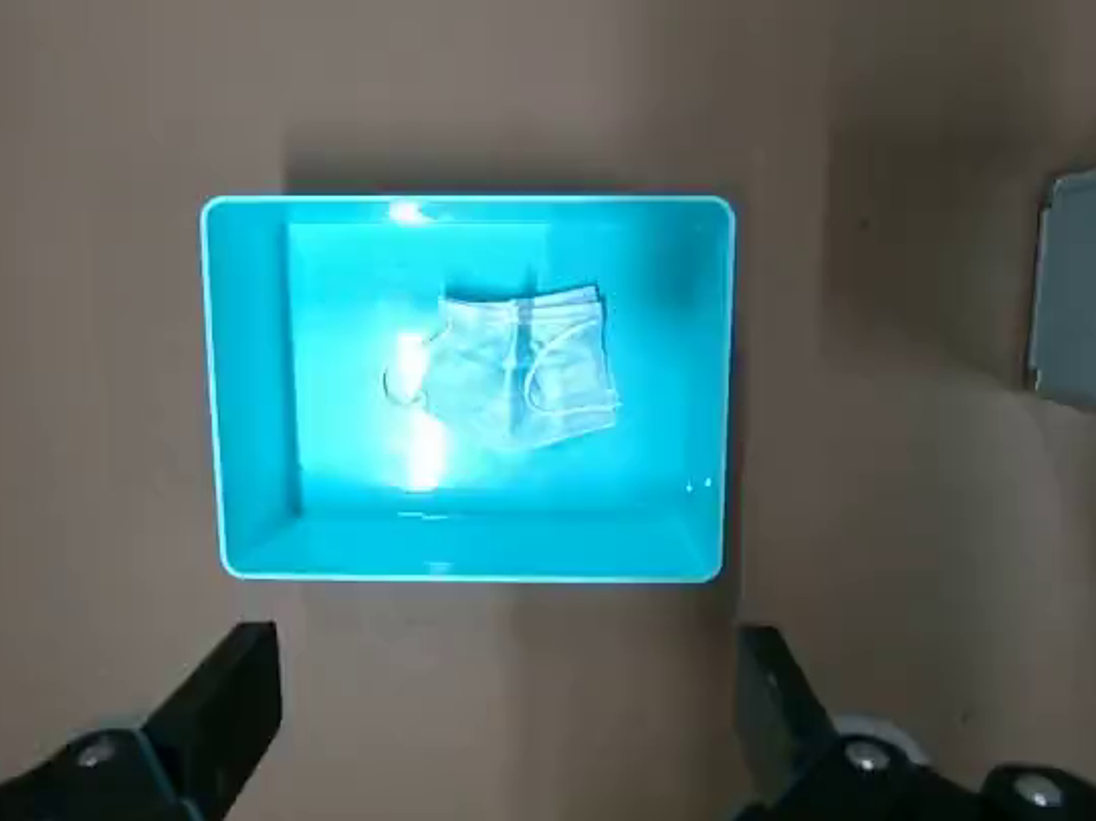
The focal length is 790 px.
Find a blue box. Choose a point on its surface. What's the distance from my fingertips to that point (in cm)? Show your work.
Where the fingertips would meet: pixel (513, 638), depth ≈ 15.6 cm
Blue box: pixel (251, 396), depth ≈ 52.7 cm
Ahead = object depth − fingertip depth = 52.7 − 15.6 = 37.1 cm
Right of the fingertips ≈ -19.6 cm
Down from the fingertips ≈ -4.3 cm
Total distance = √(ahead² + right² + down²) = √(37.1² + (-19.6)² + (-4.3)²) = 42.2 cm
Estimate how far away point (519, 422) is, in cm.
58.0
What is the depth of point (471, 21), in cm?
54.6
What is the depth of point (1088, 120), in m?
0.551
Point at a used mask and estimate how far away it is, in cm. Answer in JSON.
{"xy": [513, 364], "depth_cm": 57.4}
